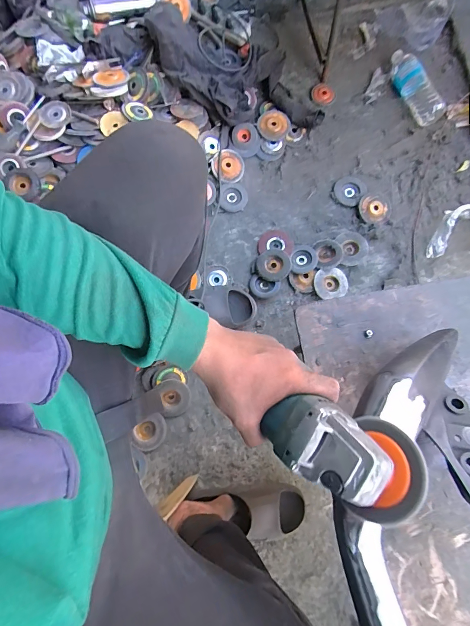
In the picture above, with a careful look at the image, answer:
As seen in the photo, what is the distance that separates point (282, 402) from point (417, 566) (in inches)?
11.93

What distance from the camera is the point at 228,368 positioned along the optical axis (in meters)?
0.306

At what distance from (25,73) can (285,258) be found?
949 mm

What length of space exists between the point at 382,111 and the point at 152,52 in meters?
0.717

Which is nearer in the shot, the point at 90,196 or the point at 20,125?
the point at 90,196

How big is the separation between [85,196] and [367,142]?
0.955 metres

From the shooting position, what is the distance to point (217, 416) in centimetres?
86.4

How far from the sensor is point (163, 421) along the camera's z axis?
847 millimetres

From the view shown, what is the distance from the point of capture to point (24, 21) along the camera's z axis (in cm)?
98.0

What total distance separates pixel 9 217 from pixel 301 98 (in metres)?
1.040

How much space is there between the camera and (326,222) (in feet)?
3.141

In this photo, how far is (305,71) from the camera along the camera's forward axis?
1.084 metres

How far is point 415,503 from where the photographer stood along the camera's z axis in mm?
275

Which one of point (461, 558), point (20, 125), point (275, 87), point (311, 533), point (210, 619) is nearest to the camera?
point (210, 619)

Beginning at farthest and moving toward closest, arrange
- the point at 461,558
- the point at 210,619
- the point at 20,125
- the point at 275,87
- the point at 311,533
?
the point at 275,87
the point at 20,125
the point at 311,533
the point at 461,558
the point at 210,619

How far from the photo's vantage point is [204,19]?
1062 mm

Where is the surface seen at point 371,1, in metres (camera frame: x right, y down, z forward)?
(0.433, -0.987, 1.043)

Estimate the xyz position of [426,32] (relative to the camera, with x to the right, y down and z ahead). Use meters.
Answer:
(0.621, -0.909, 1.070)

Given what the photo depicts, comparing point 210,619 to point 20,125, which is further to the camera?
point 20,125

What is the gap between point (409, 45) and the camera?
3.581 feet

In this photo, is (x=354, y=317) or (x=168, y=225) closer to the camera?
(x=168, y=225)

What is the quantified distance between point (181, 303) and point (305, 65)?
1160 mm

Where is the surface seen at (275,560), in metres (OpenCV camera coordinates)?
(0.097, 0.590, 0.787)
